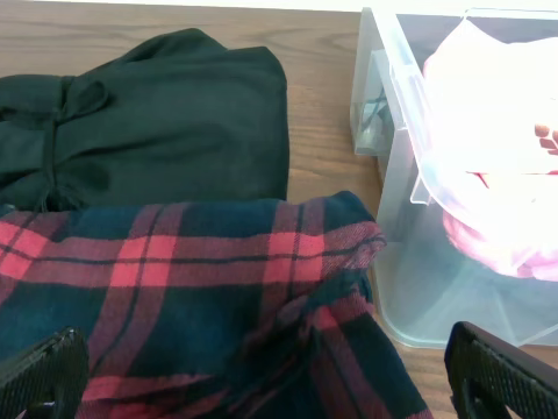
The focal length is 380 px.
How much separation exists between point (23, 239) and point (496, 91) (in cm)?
29.5

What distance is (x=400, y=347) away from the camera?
0.225m

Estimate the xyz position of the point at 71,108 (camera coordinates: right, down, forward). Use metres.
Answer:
(-0.156, -0.075, 0.274)

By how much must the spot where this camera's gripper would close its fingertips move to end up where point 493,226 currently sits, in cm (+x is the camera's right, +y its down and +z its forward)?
(7.5, -2.9, 2.9)

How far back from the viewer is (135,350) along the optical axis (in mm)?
166

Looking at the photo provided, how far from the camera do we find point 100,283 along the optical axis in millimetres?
184

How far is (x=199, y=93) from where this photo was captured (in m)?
0.290

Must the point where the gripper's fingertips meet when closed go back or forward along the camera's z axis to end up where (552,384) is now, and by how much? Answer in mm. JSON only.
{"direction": "back", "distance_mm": 32}

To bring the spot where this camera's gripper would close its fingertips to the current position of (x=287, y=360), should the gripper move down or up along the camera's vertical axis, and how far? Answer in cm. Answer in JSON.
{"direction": "down", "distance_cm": 3.3}

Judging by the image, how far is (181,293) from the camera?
0.182 meters

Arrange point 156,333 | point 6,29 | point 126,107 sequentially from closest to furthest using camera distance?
point 156,333 < point 126,107 < point 6,29

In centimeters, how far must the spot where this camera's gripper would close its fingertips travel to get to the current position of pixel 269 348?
8.0

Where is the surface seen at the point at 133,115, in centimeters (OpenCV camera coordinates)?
(-10.6, -6.8, 26.8)

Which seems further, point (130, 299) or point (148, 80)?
point (148, 80)

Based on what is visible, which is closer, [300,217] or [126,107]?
[300,217]

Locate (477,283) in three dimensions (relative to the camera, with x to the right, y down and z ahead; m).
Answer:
(0.091, 0.034, 0.178)

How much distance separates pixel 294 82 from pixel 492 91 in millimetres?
217

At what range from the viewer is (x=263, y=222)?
20.2cm

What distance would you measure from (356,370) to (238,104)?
20.5 cm

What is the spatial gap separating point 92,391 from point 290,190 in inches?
7.74

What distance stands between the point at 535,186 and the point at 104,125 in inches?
10.35

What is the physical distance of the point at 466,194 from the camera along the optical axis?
0.126 meters

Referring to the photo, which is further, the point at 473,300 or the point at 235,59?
the point at 235,59

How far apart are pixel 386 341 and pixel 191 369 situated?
0.087 meters

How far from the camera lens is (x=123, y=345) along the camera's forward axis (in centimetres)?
16.7

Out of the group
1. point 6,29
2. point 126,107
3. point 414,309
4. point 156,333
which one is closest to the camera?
point 156,333

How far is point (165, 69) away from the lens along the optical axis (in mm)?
309
